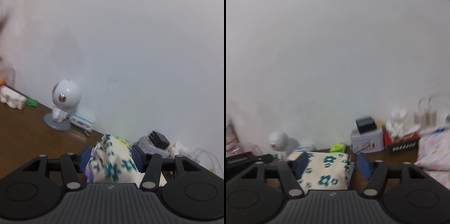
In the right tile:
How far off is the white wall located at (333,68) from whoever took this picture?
Roughly 0.377 metres
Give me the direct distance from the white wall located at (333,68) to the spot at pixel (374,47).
Roughly 0.139 metres
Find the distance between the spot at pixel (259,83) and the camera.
Roughly 0.455 metres
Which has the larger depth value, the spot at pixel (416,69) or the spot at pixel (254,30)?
The spot at pixel (254,30)
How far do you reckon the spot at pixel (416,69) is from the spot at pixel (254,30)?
Roughly 0.662 metres
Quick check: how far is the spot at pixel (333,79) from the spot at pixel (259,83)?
Roughly 0.319 metres
